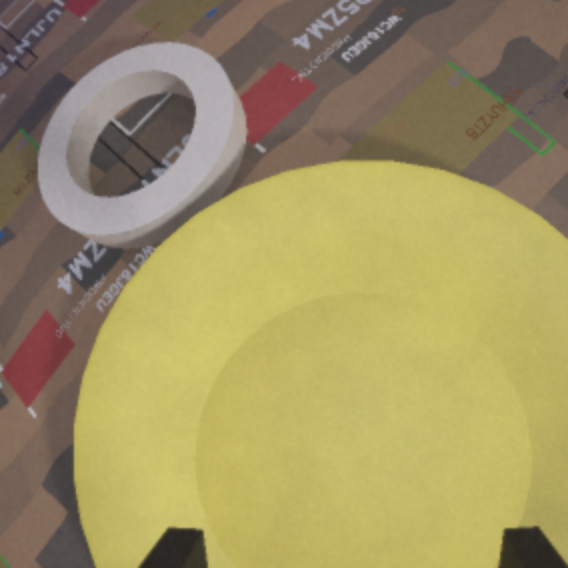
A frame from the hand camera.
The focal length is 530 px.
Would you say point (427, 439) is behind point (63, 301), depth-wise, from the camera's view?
No.

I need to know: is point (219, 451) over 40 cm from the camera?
No.

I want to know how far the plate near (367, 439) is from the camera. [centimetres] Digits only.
22.3

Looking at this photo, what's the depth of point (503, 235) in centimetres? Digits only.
21.8

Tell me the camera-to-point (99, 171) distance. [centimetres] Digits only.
29.3

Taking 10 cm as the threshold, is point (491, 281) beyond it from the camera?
Yes.

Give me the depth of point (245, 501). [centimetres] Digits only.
22.8

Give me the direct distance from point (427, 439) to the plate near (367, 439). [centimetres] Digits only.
2.6

